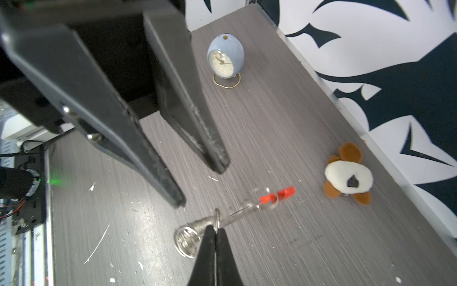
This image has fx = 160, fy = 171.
If the camera turned away from the brown-and-white plush by mistake, from which edge of the view would the brown-and-white plush leave, left or right?
Answer: right
If I flick the brown-and-white plush sideways toward whichever left-or-right border of the image is farthest, does it go left or right?
Answer: left
